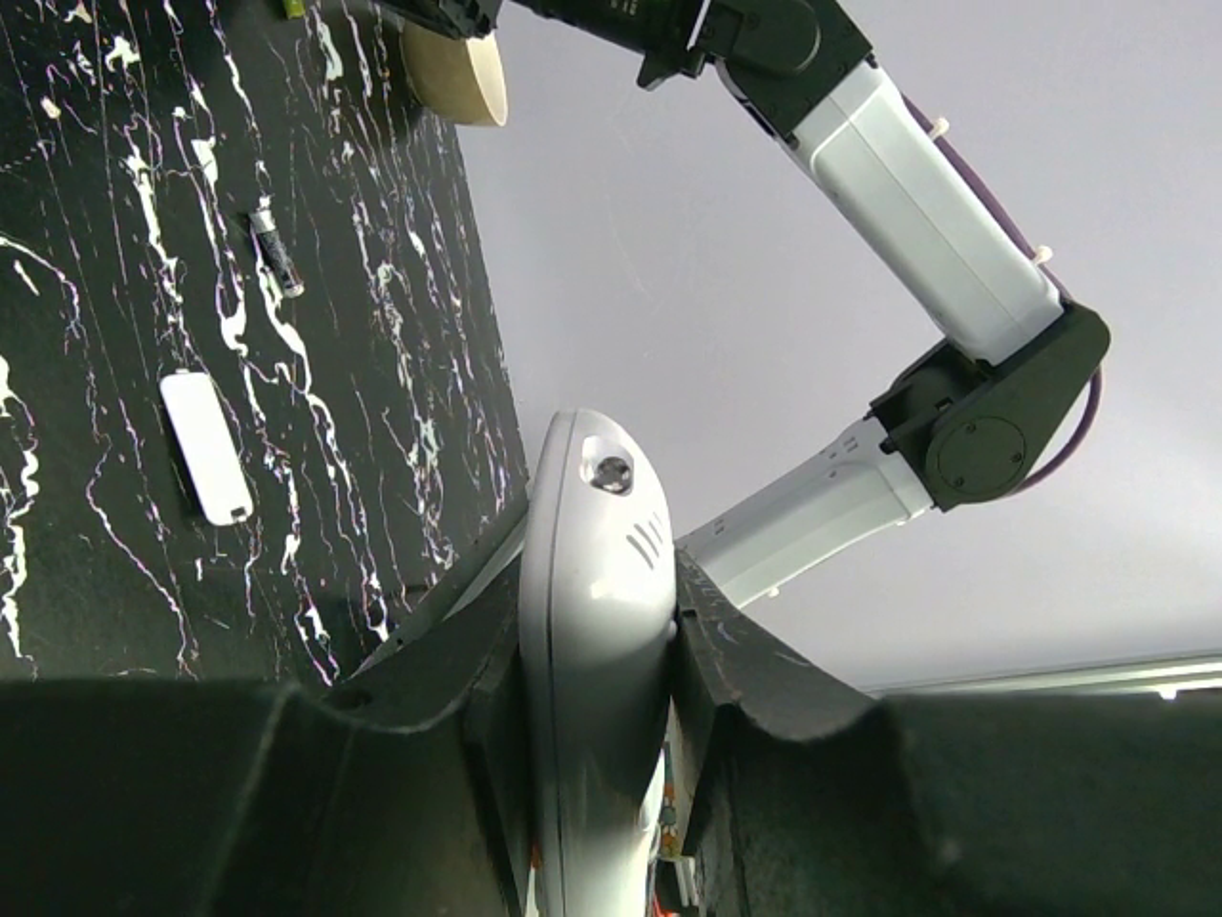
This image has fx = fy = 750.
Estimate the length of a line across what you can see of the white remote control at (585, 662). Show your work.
Actual size ≈ 2.0 cm
Endpoints: (524, 662), (669, 662)
Size in pixels = 669 - 524 = 145 px
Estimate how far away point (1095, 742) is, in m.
0.032
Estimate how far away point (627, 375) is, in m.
0.818
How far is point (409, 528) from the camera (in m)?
0.475
